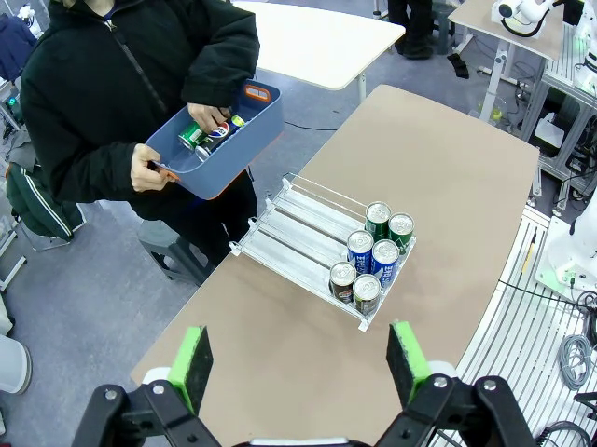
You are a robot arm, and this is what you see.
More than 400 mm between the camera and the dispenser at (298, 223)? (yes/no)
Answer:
yes
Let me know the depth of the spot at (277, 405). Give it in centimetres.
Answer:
roughly 63.0 cm
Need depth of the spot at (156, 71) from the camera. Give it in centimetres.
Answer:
roughly 65.4 cm
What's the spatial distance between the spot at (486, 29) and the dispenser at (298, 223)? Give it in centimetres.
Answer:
roughly 137.5 cm
